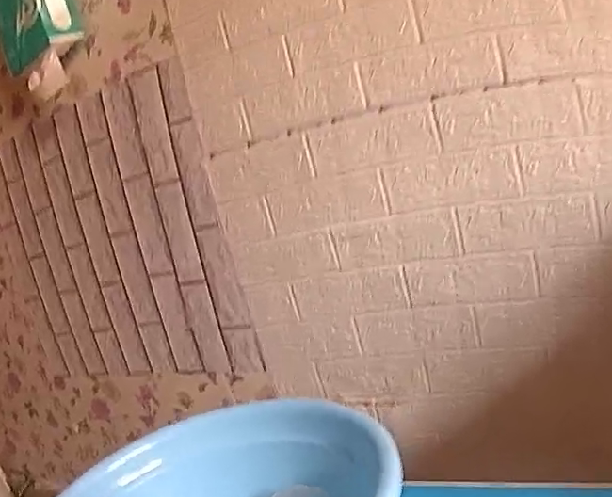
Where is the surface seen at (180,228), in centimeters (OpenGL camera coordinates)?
(-22.7, 4.4, -103.7)

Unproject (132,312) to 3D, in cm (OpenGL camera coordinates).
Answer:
(-36.0, -11.6, -115.9)

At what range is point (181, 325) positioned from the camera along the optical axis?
3.631 ft

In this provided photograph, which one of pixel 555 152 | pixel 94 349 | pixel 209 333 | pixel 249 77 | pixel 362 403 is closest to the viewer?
pixel 555 152

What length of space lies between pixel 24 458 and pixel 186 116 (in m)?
1.271

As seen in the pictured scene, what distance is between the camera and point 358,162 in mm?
854

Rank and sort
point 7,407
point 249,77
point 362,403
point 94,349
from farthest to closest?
1. point 7,407
2. point 94,349
3. point 362,403
4. point 249,77

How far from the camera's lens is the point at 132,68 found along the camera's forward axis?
38.66 inches

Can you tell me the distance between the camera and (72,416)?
138.6 centimetres

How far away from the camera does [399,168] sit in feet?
2.715

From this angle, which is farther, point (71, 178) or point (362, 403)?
point (71, 178)

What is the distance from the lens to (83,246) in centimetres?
116.6

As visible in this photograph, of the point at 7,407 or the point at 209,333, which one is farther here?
the point at 7,407

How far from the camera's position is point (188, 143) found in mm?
976

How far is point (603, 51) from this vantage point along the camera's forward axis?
2.146ft

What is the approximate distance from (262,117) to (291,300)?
12.27 inches

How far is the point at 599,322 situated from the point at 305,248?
0.467 meters

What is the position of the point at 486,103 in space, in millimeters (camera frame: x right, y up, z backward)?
(231, 208, -745)

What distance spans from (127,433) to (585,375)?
40.82 inches

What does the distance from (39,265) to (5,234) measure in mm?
141

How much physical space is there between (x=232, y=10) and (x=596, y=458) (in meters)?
0.929

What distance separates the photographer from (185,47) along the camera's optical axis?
36.33 inches

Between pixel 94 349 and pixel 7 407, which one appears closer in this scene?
pixel 94 349
